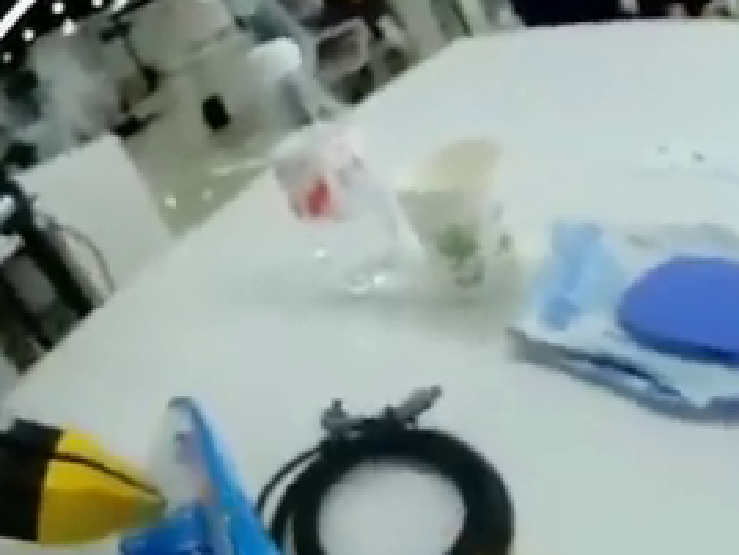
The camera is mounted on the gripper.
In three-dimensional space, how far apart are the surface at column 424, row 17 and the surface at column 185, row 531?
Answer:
378.7 centimetres
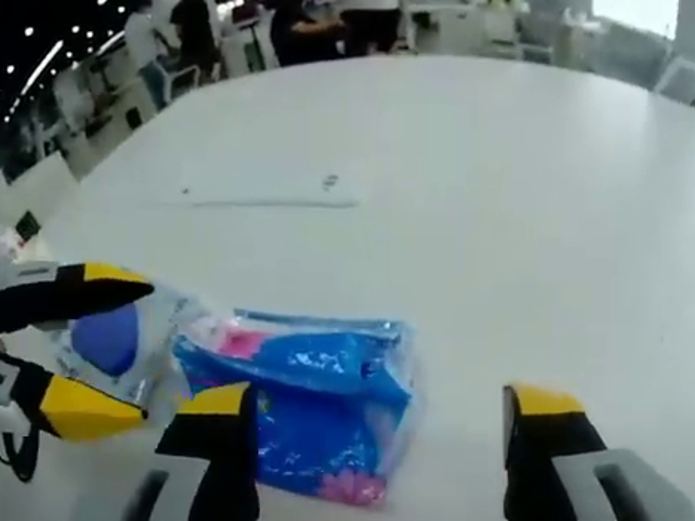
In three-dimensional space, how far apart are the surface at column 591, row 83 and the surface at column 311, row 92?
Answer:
61.6 centimetres
